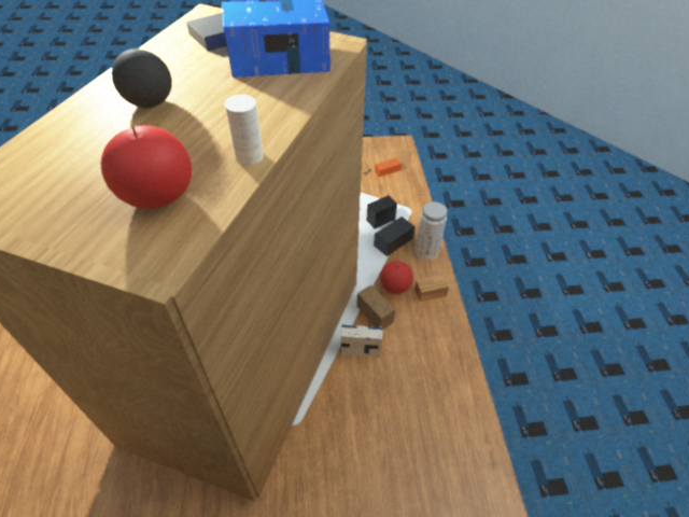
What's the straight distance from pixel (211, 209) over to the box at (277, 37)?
approx 27.7 centimetres

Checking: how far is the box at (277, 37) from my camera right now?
Its depth is about 64.8 centimetres.

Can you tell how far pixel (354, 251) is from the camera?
Roughly 108.6 centimetres.

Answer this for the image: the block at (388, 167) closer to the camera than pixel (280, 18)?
No.

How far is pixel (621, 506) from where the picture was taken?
Maybe 156.8 centimetres.

